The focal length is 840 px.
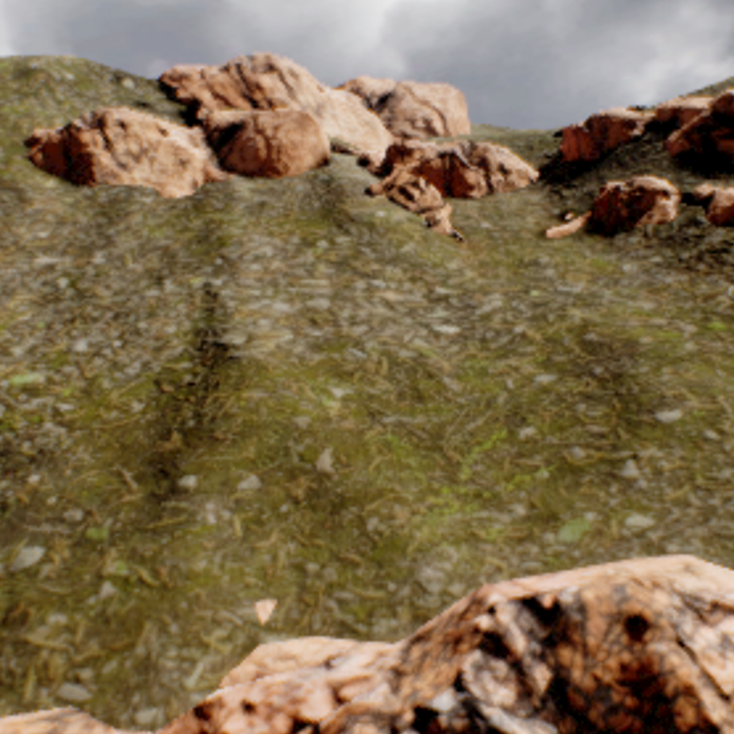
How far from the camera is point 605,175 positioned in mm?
65082

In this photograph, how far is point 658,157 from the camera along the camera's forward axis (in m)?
62.1

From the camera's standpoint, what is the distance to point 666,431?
1397 inches

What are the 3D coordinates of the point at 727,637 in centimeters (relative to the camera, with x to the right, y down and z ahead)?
(815, 601, 1909)

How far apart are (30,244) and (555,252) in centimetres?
3643

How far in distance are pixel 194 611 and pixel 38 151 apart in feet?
178

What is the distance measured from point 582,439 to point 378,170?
4172cm

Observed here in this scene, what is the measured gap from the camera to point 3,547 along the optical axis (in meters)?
35.2

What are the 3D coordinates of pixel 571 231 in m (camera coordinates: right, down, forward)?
(14.82, -9.93, 59.34)

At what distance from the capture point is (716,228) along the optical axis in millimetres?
51612

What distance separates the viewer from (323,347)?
45.6 m

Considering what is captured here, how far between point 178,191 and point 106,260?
1222 centimetres

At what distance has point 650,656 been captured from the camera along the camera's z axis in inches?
741

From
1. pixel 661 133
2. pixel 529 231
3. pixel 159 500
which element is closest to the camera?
pixel 159 500

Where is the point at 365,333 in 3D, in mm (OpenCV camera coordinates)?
(48, -2017, 47291)

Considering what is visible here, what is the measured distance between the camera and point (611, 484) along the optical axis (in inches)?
1308

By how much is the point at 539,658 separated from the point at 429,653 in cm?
274

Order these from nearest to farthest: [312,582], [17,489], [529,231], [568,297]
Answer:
[312,582]
[17,489]
[568,297]
[529,231]

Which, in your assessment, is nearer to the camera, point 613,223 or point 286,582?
point 286,582

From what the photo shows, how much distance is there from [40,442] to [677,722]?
1271 inches

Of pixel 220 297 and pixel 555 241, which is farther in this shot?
pixel 555 241

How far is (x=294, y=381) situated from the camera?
42275 millimetres

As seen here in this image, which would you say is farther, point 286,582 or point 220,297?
point 220,297
